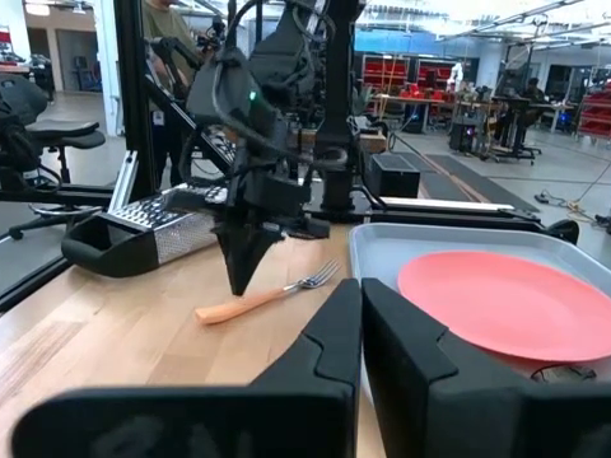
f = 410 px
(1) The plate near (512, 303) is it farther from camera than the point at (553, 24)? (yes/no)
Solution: no
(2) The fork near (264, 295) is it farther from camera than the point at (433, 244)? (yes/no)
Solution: no
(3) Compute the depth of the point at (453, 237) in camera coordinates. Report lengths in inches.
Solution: ~27.7 in
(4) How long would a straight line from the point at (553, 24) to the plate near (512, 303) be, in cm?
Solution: ~595.8 cm
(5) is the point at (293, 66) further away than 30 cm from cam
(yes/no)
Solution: yes
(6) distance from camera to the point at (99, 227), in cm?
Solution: ~58.1 cm
